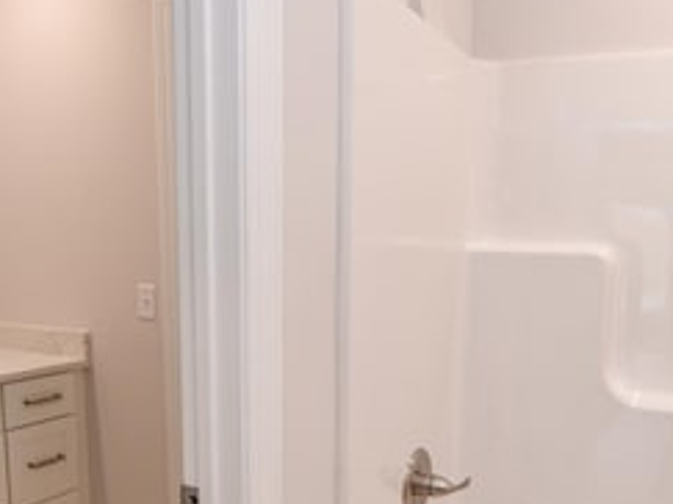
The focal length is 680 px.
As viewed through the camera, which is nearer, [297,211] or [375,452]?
[297,211]

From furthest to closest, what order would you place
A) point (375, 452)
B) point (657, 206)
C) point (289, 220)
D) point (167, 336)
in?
point (167, 336), point (657, 206), point (375, 452), point (289, 220)

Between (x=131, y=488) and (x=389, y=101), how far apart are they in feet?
6.13

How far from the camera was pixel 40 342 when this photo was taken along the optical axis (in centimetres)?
273

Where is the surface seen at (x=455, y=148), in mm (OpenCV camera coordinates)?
(321, -257, 1798)

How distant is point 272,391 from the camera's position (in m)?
1.07

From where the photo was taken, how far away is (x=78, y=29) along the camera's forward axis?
104 inches

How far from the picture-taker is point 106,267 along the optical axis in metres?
2.61

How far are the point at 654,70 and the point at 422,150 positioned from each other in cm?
67

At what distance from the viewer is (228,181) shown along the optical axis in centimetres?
104

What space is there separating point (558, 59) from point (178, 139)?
121 centimetres

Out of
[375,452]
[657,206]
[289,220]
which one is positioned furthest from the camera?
[657,206]

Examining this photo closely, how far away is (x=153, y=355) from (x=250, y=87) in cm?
168

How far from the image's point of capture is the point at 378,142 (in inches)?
54.7

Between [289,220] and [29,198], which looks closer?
[289,220]

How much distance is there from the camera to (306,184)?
1196mm

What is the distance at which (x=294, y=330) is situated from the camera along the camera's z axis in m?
1.17

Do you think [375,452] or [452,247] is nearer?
[375,452]

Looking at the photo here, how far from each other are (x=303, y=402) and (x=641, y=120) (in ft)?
3.90

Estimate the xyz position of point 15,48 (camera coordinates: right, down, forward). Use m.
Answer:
(-1.16, -0.72, 2.77)

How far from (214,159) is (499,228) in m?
1.10

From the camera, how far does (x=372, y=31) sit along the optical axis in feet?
4.48

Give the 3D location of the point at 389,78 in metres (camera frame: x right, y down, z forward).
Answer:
(0.12, -0.34, 1.44)
